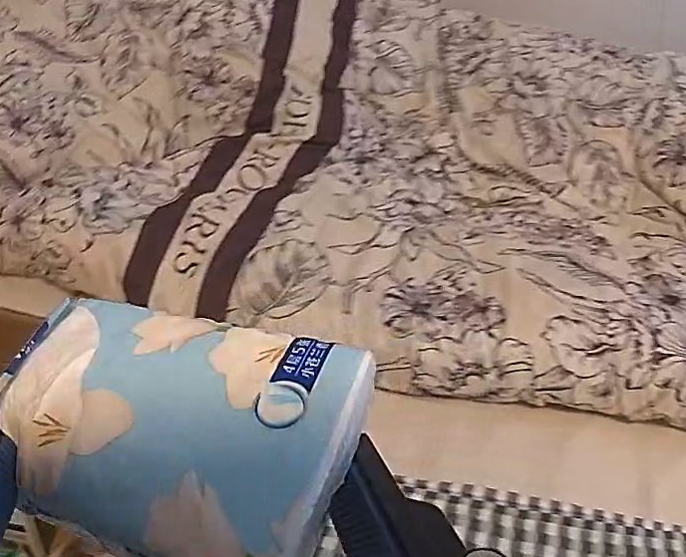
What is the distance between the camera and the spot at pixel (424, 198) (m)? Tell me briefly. 0.754 m from the camera.
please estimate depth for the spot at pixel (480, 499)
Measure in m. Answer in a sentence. Its depth is about 0.454 m.
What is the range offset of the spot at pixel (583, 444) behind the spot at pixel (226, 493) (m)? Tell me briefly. By about 0.419 m.
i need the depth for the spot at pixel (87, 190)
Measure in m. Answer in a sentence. The spot at pixel (87, 190) sits about 0.651 m away.
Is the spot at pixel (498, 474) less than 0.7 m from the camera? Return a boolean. true
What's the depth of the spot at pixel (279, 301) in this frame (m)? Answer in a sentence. The camera is 0.580 m from the spot at pixel (279, 301).
